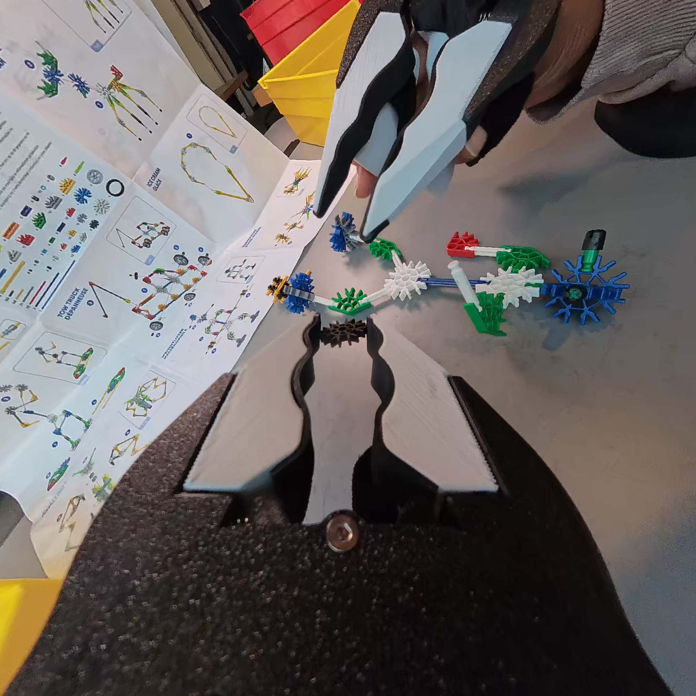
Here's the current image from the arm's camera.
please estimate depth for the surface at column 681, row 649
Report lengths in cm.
I'd say 10.1 centimeters.
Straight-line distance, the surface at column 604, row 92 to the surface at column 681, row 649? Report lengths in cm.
Roughly 31.8 centimeters in a straight line.
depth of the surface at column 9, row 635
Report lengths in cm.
About 17.1 centimeters.
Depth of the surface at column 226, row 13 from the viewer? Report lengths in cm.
Looks like 260.6 centimeters.
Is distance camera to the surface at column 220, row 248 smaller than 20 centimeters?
no
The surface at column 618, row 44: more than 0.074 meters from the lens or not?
yes
